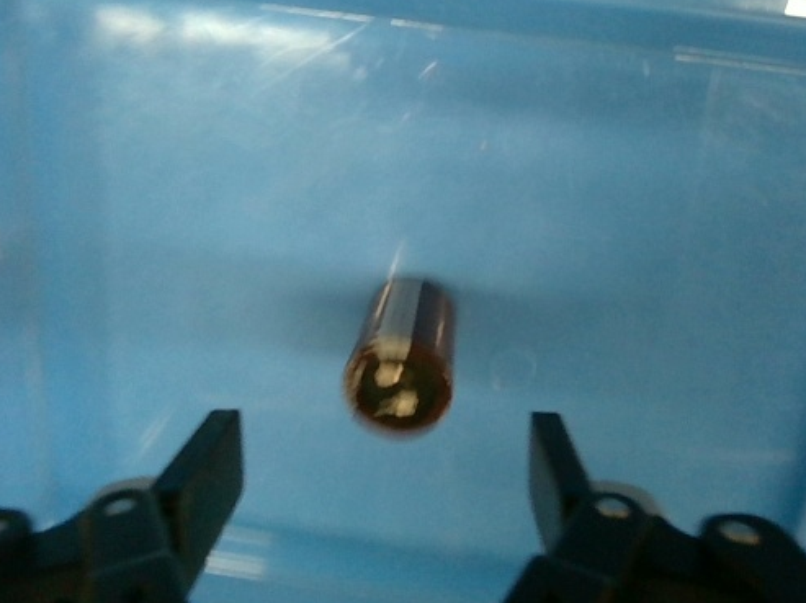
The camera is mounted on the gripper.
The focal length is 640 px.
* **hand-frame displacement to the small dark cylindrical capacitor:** 4 millimetres right, then 23 millimetres up, then 4 millimetres forward
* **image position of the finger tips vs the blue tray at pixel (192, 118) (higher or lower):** lower
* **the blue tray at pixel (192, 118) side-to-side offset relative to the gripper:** 64 millimetres left
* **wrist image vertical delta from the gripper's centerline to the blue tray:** 91 millimetres up
